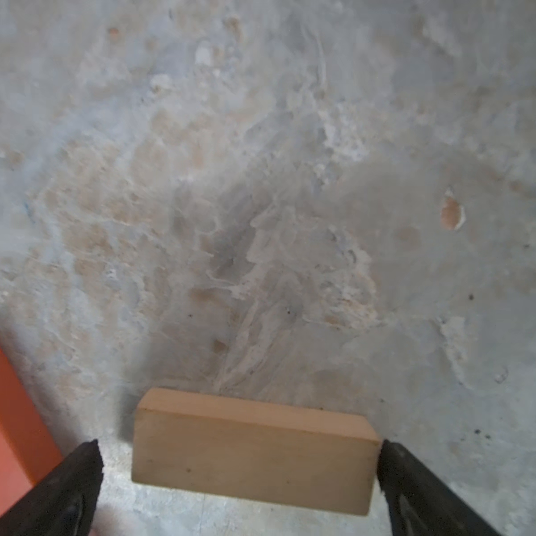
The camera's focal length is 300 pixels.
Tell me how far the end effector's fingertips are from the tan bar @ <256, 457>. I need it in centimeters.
0.7 centimeters
